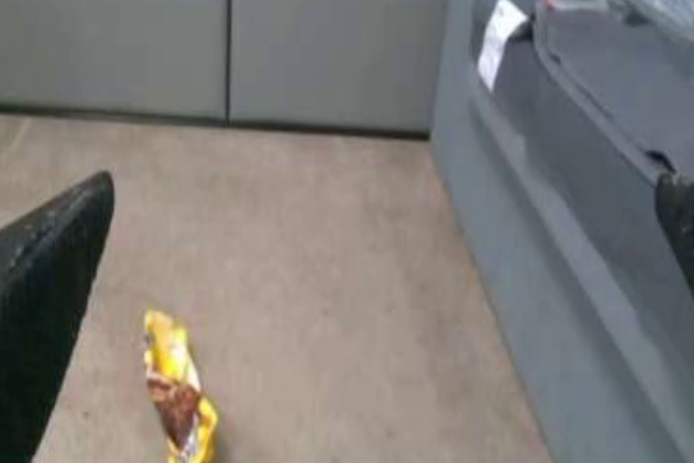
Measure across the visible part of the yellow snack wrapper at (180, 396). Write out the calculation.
True span ≈ 5.1 cm
Edges: (153, 403), (202, 392)
Apparent span = √((202 − 153)² + (403 − 392)²) = 50 px
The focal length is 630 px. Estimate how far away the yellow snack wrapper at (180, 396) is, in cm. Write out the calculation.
Distance from the camera = focal length × true span / apparent span = 630 × 5.1 / 50 = 64.3 cm
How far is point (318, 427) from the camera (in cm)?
68.5
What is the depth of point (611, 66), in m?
0.651
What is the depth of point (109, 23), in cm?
114.9
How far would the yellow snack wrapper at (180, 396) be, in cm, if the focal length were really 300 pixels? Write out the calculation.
Distance from the camera = focal length × true span / apparent span = 300 × 5.1 / 50 = 30.6 cm
